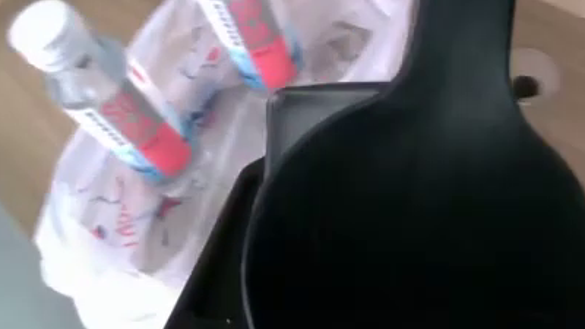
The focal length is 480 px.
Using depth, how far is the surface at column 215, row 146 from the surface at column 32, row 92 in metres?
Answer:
~0.228 meters
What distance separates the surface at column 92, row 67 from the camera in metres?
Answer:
~0.300 meters
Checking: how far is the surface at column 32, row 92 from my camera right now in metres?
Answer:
~0.530 meters
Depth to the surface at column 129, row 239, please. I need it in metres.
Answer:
~0.409 meters
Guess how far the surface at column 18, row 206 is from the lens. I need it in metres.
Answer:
~0.457 meters
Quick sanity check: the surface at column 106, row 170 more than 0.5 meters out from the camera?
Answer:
No
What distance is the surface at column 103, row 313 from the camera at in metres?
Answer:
~0.311 meters
